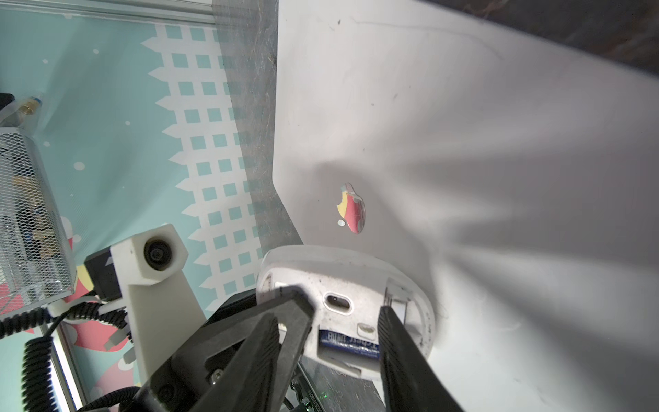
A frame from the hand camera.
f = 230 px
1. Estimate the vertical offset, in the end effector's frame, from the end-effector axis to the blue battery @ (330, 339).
Down by 3.2cm.
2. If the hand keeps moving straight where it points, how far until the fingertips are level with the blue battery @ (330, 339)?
~1.8cm.
